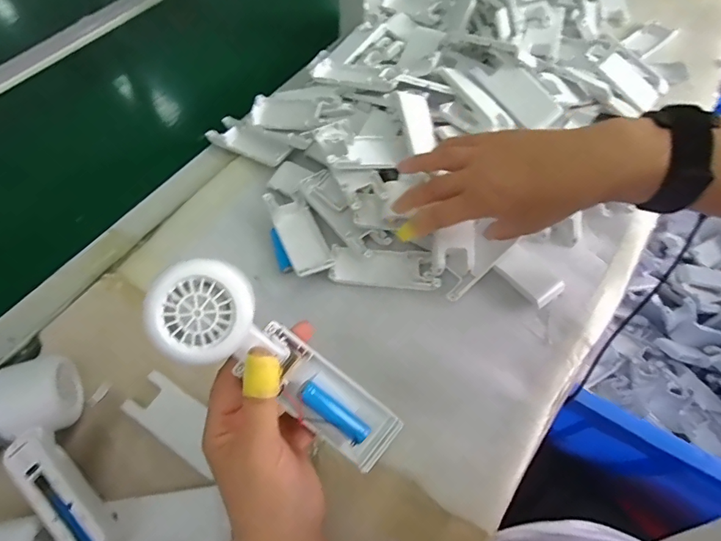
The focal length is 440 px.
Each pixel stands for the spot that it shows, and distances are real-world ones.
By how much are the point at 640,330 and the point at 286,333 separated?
616 millimetres

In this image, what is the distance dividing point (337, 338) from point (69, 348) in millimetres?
239

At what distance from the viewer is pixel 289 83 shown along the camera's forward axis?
1.817 feet

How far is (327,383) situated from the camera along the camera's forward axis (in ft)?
0.913

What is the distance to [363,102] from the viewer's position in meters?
0.501

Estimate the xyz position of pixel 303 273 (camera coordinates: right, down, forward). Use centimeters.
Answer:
(-5.4, 0.3, 40.7)

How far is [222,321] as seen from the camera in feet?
0.763

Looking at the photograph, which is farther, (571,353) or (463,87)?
(463,87)

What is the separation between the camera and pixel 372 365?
0.390 metres

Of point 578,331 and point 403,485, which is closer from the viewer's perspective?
point 403,485

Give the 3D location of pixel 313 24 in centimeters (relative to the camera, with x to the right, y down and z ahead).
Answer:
(-8.3, -42.0, 75.2)

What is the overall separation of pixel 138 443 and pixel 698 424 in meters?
0.644

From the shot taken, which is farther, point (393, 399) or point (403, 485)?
point (393, 399)

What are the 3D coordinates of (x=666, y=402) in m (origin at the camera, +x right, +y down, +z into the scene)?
(0.383, 0.166, 0.600)

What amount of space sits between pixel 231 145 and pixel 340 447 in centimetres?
36.1

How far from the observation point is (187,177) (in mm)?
472

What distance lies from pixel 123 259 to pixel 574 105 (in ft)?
1.714

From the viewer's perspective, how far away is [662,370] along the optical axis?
2.112 ft

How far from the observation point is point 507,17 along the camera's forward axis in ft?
1.620

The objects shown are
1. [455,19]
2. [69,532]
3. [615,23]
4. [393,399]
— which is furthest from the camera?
[615,23]

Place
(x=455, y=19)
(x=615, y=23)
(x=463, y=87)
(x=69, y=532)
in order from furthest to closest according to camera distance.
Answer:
(x=615, y=23) → (x=455, y=19) → (x=463, y=87) → (x=69, y=532)

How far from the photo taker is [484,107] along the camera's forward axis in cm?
46.8

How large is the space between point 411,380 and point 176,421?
19.8 cm
